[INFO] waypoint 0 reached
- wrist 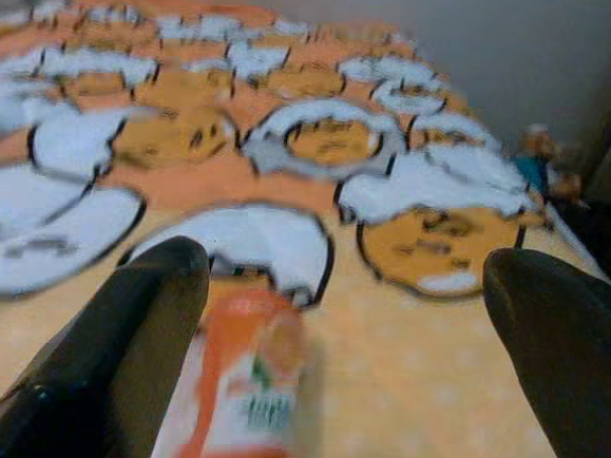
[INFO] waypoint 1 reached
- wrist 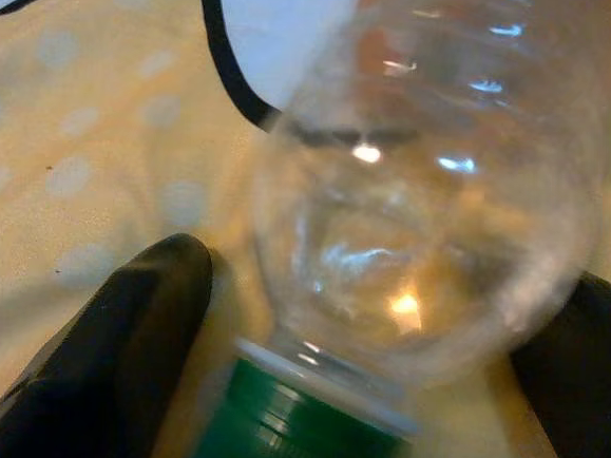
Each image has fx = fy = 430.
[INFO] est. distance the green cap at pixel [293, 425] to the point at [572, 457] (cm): 4.8
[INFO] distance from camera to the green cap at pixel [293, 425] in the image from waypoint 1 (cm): 6.6
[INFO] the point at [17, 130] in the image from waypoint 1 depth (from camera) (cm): 12.8
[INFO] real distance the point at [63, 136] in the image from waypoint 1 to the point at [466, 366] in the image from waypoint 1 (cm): 12.1
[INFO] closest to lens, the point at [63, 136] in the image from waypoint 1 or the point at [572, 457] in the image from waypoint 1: point at [572, 457] in the image from waypoint 1
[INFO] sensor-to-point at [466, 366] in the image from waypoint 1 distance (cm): 7.9
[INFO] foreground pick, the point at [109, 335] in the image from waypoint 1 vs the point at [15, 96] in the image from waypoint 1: point at [109, 335] in the image from waypoint 1
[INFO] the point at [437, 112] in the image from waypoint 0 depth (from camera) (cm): 55.7
